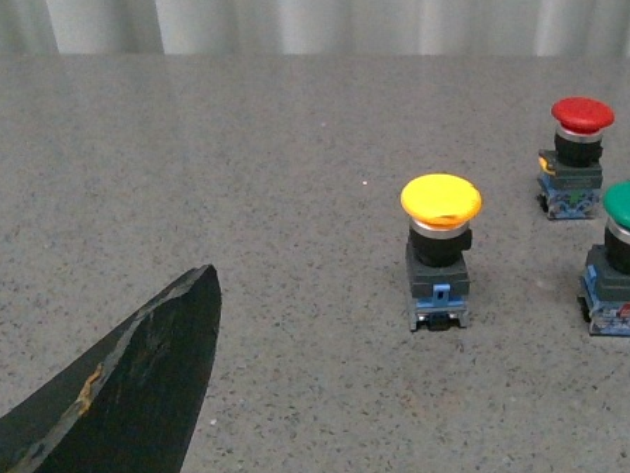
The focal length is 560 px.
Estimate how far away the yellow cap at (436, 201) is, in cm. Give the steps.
Physical size ≈ 3.8 cm
Endpoints: (401, 201), (481, 201)
Size in pixels = 481 - 401 = 80 px
Distance from the camera = focal length * physical size / size in pixels = 560 * 3.8 / 80 = 26.6 cm
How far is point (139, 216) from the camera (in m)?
0.376
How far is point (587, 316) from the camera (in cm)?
30.0
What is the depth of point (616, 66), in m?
0.643
